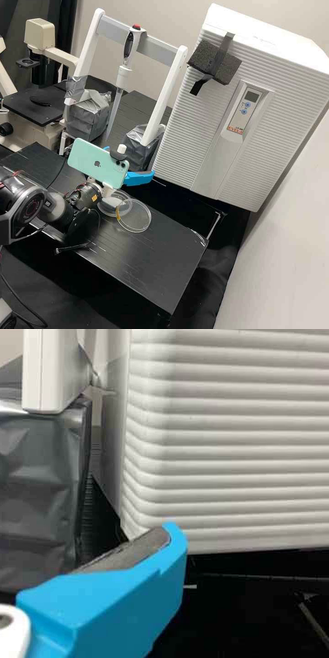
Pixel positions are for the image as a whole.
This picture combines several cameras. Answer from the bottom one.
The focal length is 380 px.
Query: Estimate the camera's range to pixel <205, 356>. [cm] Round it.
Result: 18 centimetres, roughly.
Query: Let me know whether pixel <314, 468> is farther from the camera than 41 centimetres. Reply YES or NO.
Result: NO
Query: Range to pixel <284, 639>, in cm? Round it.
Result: About 30 centimetres.
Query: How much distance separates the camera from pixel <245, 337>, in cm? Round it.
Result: It's about 18 centimetres away.
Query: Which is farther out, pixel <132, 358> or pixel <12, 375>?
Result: pixel <12, 375>
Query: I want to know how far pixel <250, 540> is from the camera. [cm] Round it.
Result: Around 22 centimetres.
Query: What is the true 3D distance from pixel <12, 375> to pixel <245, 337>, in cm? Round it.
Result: It comes to 15 centimetres.
